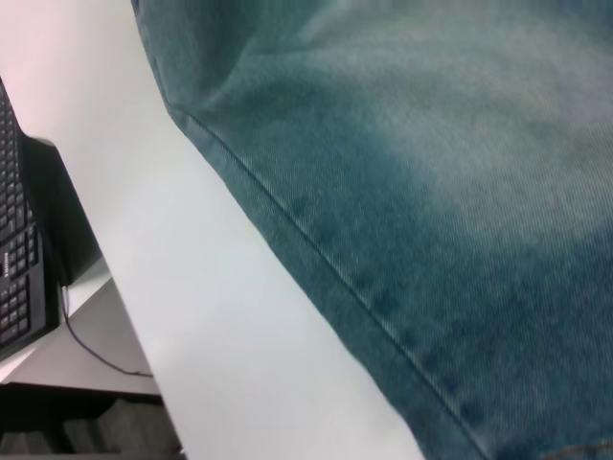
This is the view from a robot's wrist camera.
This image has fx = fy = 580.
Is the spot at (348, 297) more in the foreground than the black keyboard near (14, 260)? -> Yes.
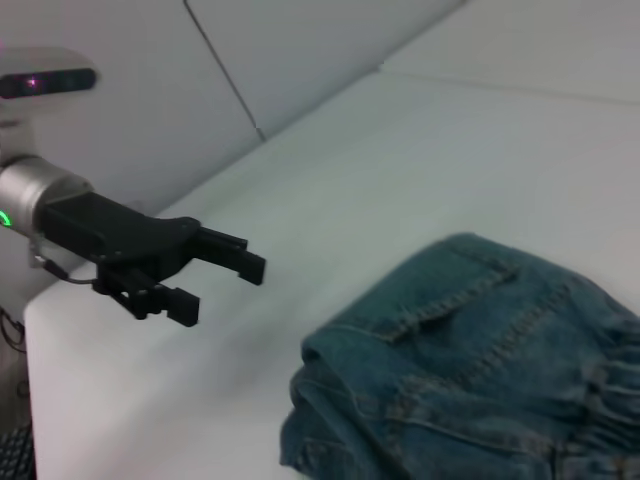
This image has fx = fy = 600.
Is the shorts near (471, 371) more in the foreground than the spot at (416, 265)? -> Yes.
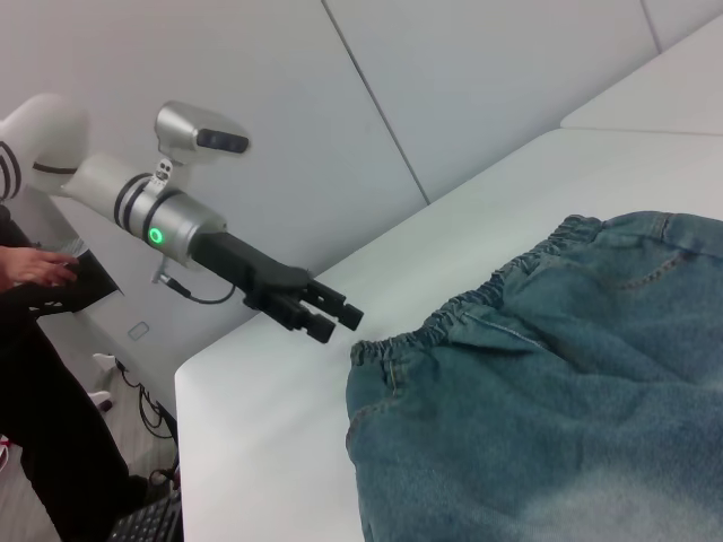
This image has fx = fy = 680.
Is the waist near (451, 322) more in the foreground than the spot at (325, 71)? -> Yes.
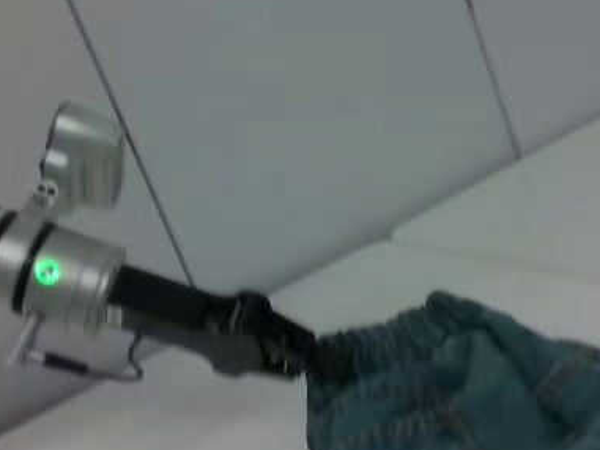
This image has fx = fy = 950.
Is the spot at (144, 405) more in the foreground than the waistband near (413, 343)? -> No.
